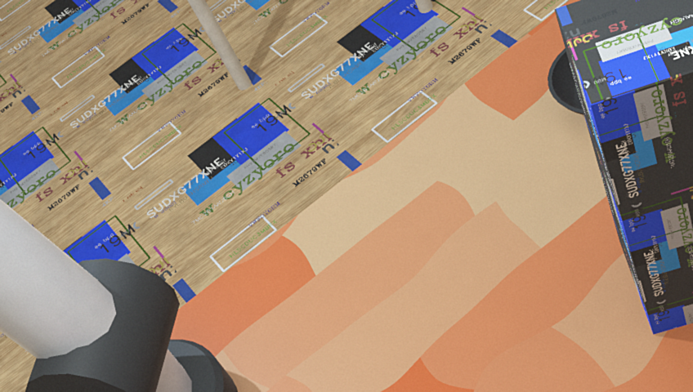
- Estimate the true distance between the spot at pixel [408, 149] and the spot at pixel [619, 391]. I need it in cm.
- Close to 26.7cm.
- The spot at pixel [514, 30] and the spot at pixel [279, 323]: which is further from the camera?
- The spot at pixel [514, 30] is more distant.
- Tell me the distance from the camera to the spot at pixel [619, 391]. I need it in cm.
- Around 70.4cm.
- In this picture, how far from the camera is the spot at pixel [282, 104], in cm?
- I'd say 222.6cm.
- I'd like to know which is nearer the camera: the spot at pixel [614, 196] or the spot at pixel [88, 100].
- It looks like the spot at pixel [614, 196] is nearer.
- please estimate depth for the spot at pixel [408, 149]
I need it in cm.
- The spot at pixel [408, 149] sits about 89.0cm away.
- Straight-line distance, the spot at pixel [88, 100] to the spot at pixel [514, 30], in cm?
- Looks like 89.2cm.
